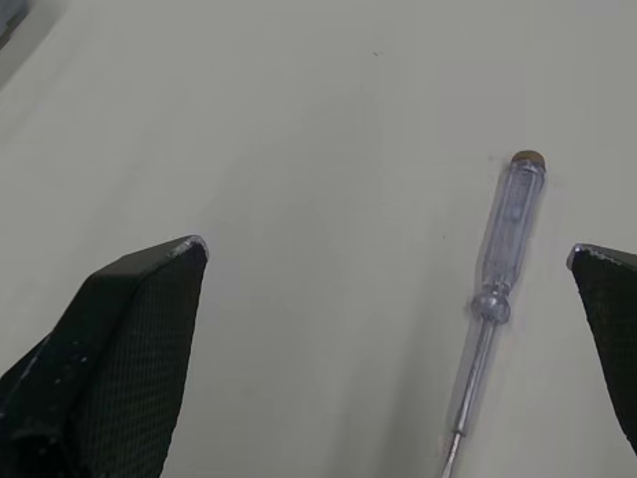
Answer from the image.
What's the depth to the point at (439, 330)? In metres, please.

0.174 metres.

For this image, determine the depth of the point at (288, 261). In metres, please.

0.185 metres.

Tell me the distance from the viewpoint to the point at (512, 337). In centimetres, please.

17.3 centimetres.

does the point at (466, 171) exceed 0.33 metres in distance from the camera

Nope.

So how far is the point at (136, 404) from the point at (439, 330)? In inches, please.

4.8 inches.

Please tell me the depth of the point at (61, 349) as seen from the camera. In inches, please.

2.5 inches.

